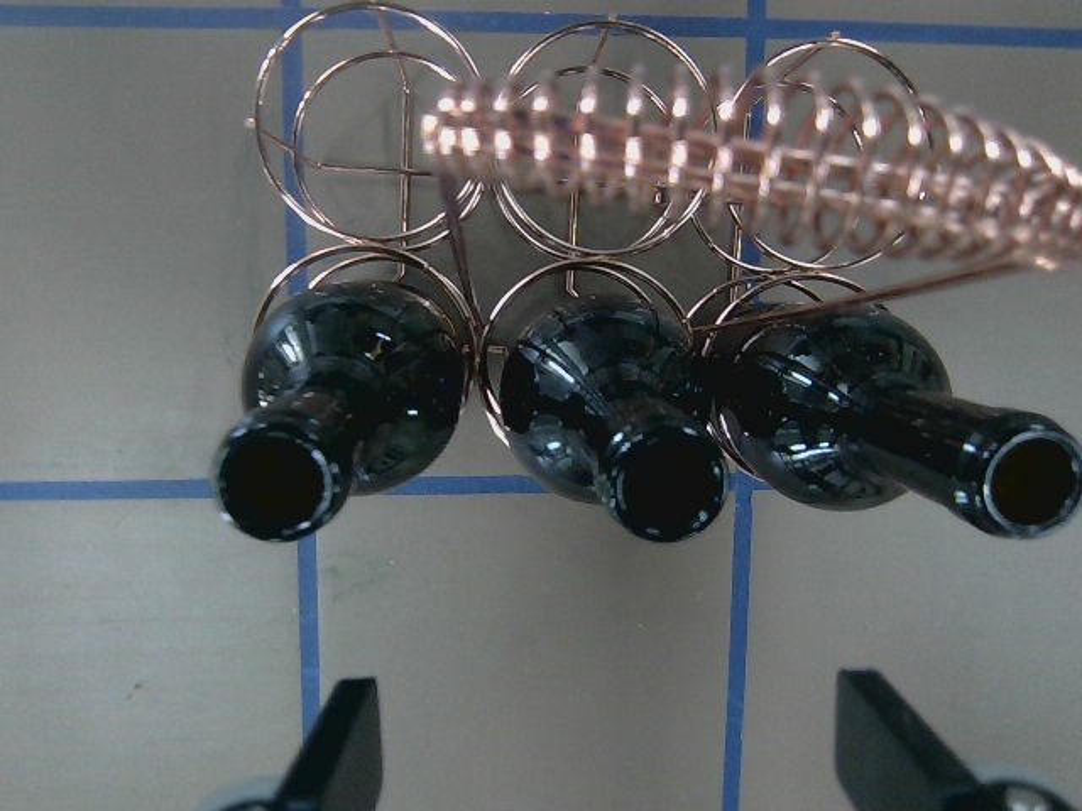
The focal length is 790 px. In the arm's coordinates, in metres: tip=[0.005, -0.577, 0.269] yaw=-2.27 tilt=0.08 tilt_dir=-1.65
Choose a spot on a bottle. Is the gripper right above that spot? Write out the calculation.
Bottle: pixel (340, 426)
Where the gripper would land: (536, 482)
Error right in the image ≈ -0.054 m
Error up in the image ≈ 0.054 m
Image right, in the arm's axes = (cos(yaw), sin(yaw)) = (cos(-2.27), sin(-2.27)) = (-0.644, -0.765)
Image up, in the arm's axes = (-sin(yaw), cos(yaw)) = (0.765, -0.644)
Move = error right × image right + error up × image up = -0.054 × (-0.644, -0.765) + 0.054 × (0.765, -0.644) = (0.076, 0.007) m
New position = tip + move = (0.005, -0.577) + (0.076, 0.007) = (0.081, -0.570) m
Length of the move = √(0.076² + 0.007²) = 0.076 m
Lined up (within 0.02 m)? 0.076 ≥ 0.02, so no
